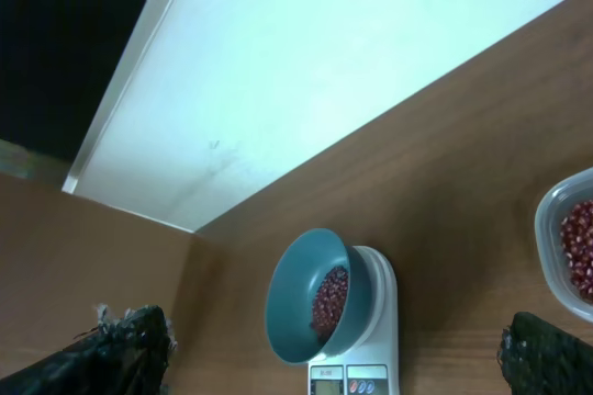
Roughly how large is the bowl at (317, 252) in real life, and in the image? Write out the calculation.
True span ≈ 16.1 cm
Opposite edges: (318, 229), (318, 354)
Apparent span = 354 - 229 = 125 px
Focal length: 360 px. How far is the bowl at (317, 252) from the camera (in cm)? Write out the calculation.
Distance = focal length × true span / apparent span = 360 × 16.1 / 125 = 46.4 cm
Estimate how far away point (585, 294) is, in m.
0.268
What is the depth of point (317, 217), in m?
0.677
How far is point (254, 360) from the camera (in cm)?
64.9
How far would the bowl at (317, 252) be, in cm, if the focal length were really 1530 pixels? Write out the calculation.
Distance = focal length × true span / apparent span = 1530 × 16.1 / 125 = 197.1 cm
